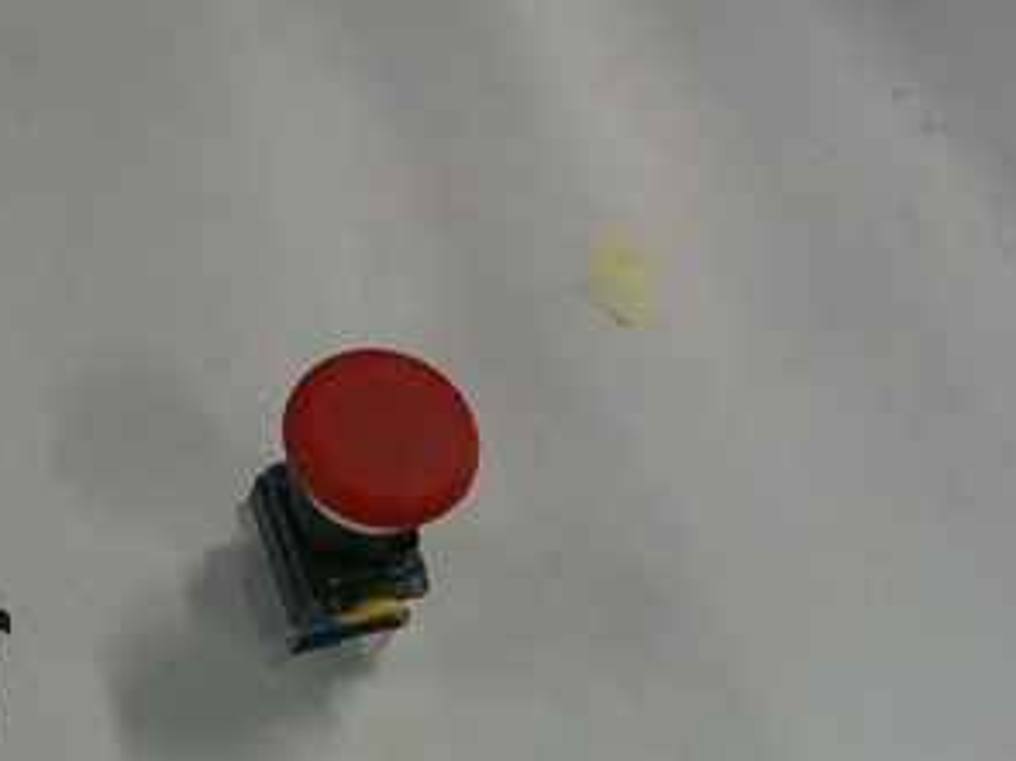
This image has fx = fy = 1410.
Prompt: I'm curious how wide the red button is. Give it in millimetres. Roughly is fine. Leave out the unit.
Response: 37

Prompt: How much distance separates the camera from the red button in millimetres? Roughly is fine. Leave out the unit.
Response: 263

